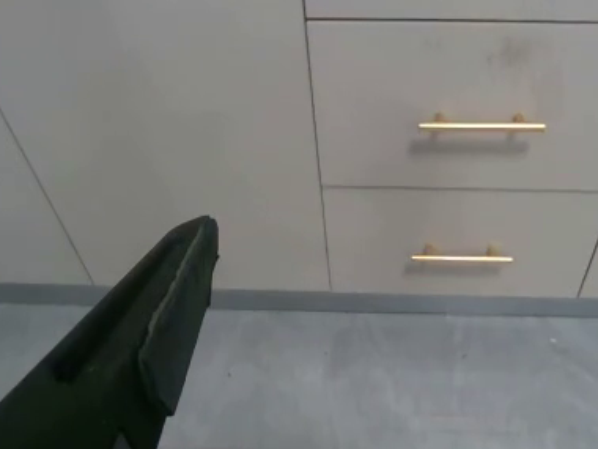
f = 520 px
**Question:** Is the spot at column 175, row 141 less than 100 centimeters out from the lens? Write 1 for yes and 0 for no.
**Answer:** 1

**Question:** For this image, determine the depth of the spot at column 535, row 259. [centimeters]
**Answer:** 73.7 centimeters

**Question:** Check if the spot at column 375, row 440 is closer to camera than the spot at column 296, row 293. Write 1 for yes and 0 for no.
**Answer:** 1

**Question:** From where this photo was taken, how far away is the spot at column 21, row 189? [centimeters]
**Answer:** 80.7 centimeters

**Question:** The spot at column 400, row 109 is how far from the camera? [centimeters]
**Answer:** 61.9 centimeters

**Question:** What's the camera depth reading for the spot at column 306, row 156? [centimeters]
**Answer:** 68.8 centimeters

